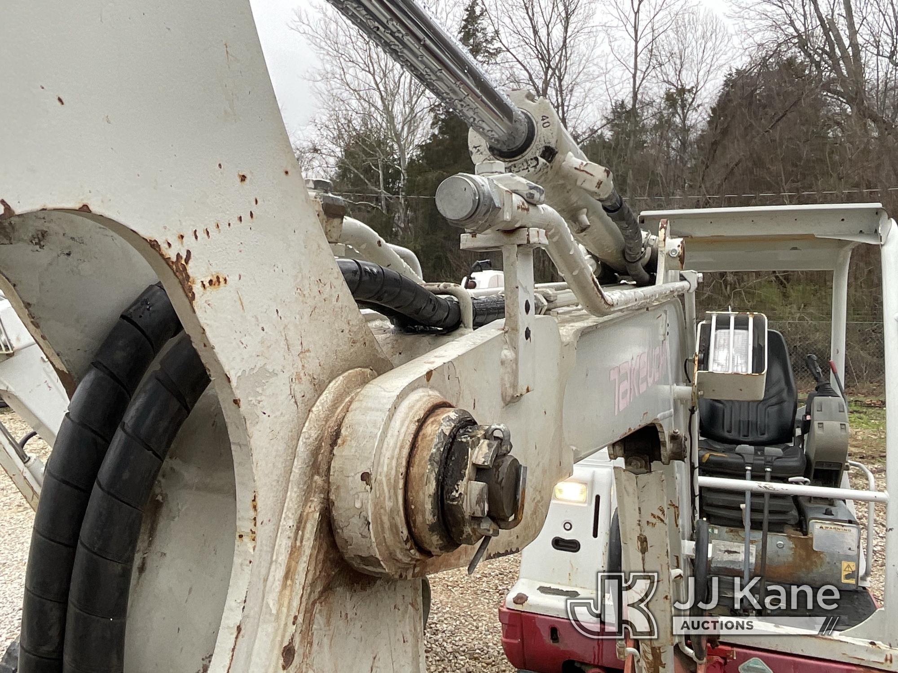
Say the depth of the operator seat at (752, 431). Answer in a sentence.
Answer:
The operator seat at (752, 431) sits about 3.83 meters away.
What's the camera depth reading for the hydraulic hose at (412, 299)? Tell me briefly.
Answer:
1.39 meters.
What distance separates the surface at (305, 383) from the camera? Tell me briefly.
Answer:
Approximately 1.19 meters.
Kindly provide the distance between the operator seat at (752, 431) and the seat backrest at (758, 412). Answer in a sentence.
Answer:
That's roughly 0.08 meters.
Judge whether the seat backrest at (758, 412) lies more than 1.7 meters away from the camera. Reply YES or NO.
Answer:
YES.
Which is nearer to the camera, would you say: the surface at (542, 120) or the surface at (173, 532)? Answer in a sentence.
Answer:
That would be the surface at (173, 532).
